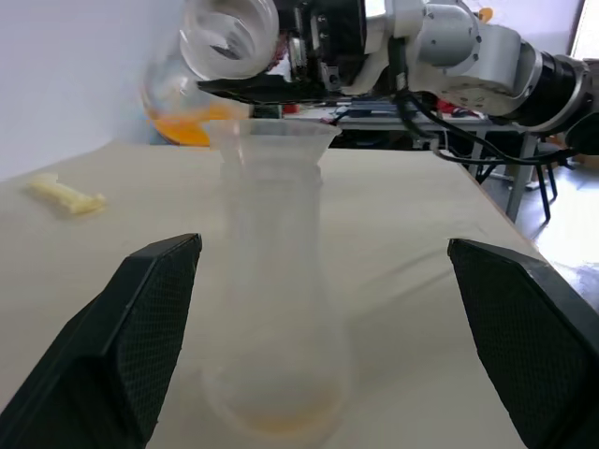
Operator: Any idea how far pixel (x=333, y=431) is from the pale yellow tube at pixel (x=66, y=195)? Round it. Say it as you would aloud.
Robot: Forty-nine centimetres.
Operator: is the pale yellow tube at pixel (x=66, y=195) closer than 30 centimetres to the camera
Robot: Nope.
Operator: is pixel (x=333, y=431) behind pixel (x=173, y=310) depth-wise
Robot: Yep.
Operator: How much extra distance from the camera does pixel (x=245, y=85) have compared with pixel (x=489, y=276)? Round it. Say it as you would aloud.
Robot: Seventeen centimetres.
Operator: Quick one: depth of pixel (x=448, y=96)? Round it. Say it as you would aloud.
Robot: Thirty centimetres.
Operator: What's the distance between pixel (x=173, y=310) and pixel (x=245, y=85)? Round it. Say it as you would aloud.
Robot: Twenty-one centimetres.
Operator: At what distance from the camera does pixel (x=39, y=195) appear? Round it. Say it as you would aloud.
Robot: Fifty-three centimetres.
